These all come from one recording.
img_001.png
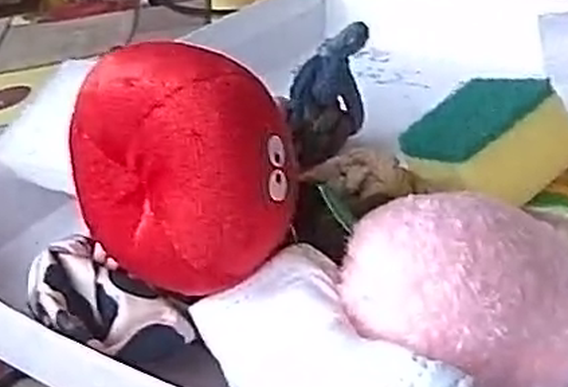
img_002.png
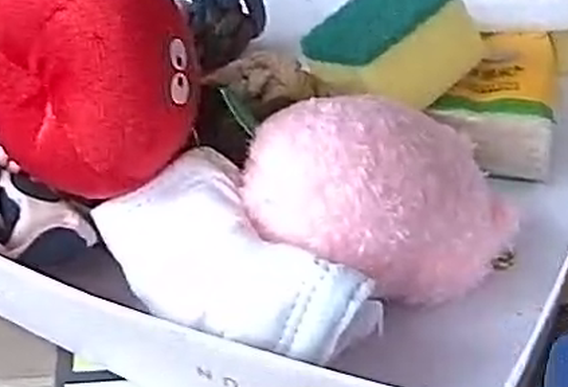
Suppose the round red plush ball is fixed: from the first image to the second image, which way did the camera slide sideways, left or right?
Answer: right
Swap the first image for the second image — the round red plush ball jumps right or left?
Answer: left
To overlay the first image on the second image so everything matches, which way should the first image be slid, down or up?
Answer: up
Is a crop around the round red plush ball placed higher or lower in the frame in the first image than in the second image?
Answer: lower
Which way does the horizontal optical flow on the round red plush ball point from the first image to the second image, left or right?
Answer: left
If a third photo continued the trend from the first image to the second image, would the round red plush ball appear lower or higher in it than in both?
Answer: higher
